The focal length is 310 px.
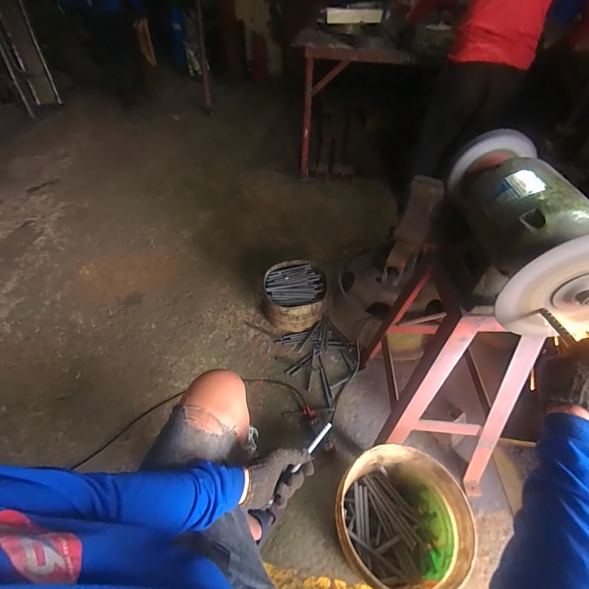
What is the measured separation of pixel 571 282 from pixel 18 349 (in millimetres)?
1871

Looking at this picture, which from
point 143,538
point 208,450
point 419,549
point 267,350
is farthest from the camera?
point 267,350

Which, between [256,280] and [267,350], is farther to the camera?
[256,280]

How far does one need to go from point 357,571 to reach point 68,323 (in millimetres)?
1487

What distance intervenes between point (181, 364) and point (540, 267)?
1.235 m

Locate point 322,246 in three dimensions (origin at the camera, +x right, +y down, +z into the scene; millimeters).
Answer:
(161, -276, 1812)

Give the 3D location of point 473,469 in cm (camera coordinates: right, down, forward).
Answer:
(54.9, 53.9, 96.7)

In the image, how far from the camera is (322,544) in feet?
3.010

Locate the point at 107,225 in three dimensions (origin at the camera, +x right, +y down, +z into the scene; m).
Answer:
(-1.071, -0.397, 1.796)

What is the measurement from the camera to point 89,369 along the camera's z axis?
1.317 m

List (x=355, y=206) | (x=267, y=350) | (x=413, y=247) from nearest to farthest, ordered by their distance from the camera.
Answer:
1. (x=413, y=247)
2. (x=267, y=350)
3. (x=355, y=206)

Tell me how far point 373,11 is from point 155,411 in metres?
2.633

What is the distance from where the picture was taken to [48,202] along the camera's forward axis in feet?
6.901

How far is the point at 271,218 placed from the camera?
1982 millimetres

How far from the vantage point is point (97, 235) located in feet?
5.896

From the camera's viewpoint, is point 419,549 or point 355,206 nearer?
point 419,549

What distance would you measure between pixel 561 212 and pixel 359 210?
5.413ft

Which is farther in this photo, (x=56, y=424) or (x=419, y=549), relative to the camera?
(x=56, y=424)

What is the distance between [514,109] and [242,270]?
1628mm

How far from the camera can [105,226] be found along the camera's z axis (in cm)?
179.5

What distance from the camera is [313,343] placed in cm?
134.9

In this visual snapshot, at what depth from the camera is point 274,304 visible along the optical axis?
1.346 m

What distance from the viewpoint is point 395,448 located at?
2.630 ft
